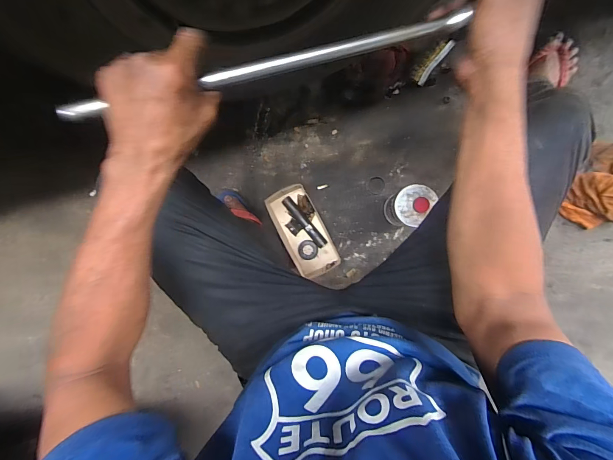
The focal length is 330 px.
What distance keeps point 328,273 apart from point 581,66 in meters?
0.778

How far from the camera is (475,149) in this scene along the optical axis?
34.6 cm

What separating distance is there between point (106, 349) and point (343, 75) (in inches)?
29.60

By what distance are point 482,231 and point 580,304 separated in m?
0.668

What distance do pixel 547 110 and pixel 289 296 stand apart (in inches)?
16.01

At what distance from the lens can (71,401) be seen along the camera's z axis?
0.288 meters

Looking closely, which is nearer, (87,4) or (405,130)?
(87,4)

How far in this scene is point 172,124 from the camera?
285 millimetres

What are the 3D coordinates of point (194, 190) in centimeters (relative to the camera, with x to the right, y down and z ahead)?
(-16.1, -5.7, 47.1)

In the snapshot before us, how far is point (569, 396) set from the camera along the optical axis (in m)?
0.236

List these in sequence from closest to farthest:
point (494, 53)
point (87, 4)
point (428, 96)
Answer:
point (494, 53) → point (87, 4) → point (428, 96)

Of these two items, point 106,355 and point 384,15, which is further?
point 384,15

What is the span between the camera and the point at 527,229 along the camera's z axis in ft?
1.067

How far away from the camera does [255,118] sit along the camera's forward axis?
0.858 m

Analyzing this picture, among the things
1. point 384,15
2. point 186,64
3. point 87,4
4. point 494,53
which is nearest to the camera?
point 186,64

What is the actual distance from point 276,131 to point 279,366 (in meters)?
0.650

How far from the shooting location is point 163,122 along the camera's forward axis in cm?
28.2

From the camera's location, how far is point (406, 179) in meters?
0.827

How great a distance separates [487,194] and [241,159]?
64.9 cm

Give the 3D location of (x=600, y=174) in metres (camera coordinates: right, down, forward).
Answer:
(0.651, -0.123, 0.726)

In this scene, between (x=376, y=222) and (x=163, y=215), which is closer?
(x=163, y=215)

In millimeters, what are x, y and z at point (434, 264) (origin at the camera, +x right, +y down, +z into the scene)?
(185, 49, 473)

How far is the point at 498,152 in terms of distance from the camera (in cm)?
32.9
